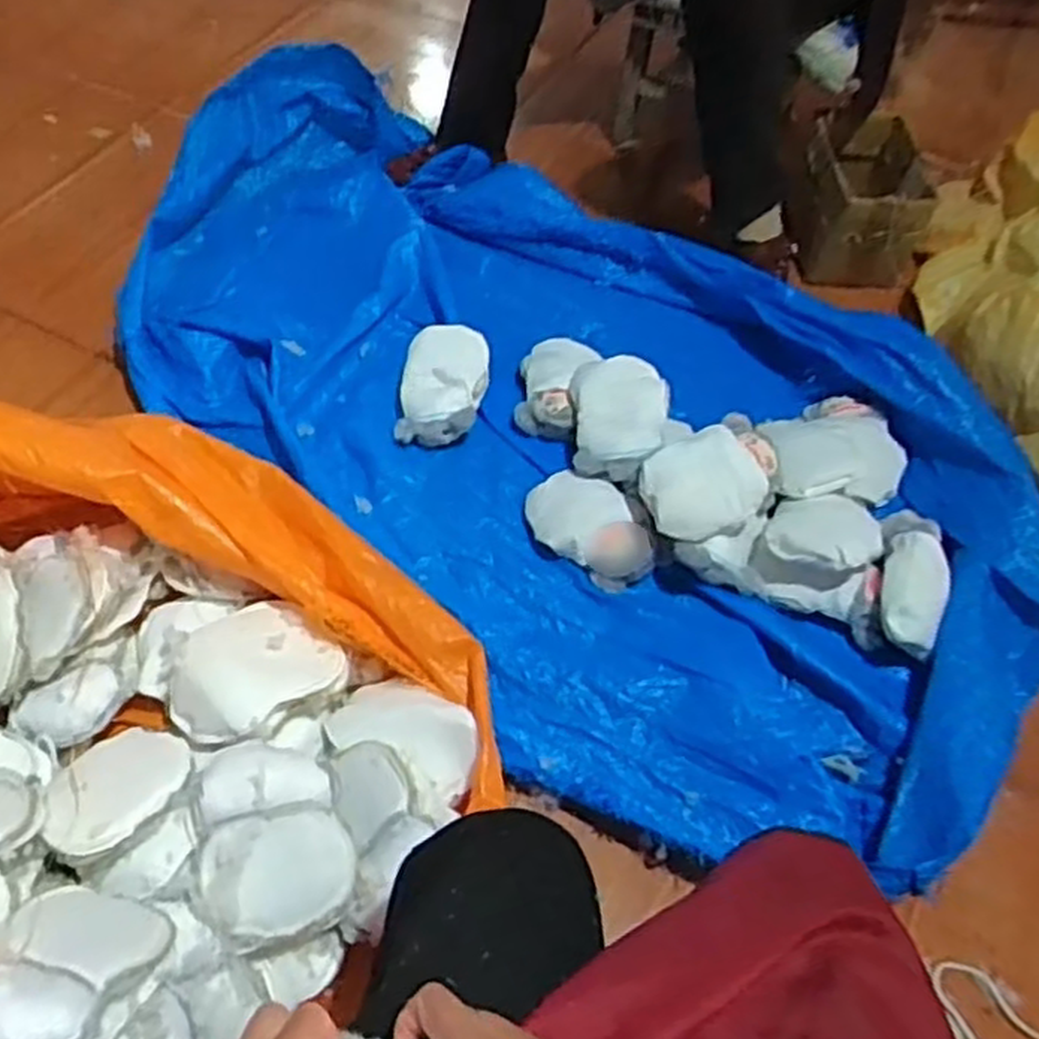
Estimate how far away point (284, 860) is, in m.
0.792
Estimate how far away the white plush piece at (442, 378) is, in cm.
126.0
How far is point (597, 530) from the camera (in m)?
1.108
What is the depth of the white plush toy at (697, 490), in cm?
110.8
